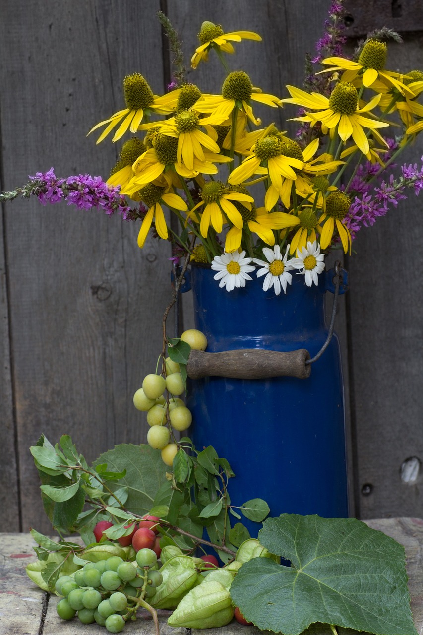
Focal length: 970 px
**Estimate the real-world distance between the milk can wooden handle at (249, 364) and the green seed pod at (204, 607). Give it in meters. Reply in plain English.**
distance from the milk can wooden handle at (249, 364) to the green seed pod at (204, 607) is roughly 0.24 m

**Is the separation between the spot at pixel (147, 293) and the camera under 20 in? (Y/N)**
N.

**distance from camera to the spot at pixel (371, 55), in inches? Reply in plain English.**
The spot at pixel (371, 55) is at a depth of 38 in.

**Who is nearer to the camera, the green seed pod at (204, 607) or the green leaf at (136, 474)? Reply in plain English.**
Of the green seed pod at (204, 607) and the green leaf at (136, 474), nearest the camera position is the green seed pod.

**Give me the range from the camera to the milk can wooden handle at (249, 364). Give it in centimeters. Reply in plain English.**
From the viewpoint of this photo, the milk can wooden handle at (249, 364) is 97 cm away.

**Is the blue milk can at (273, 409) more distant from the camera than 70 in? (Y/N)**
N.

